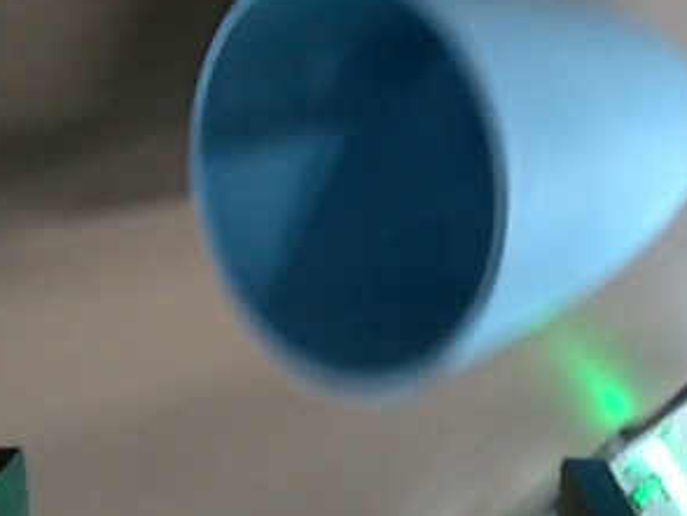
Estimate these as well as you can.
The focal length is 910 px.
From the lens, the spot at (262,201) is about 7.6in away.
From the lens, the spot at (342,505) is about 20.2in away.
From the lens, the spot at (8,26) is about 5.9in away.
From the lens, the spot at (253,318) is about 7.1in away.
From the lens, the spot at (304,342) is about 7.1in away.
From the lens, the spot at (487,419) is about 21.6in away.
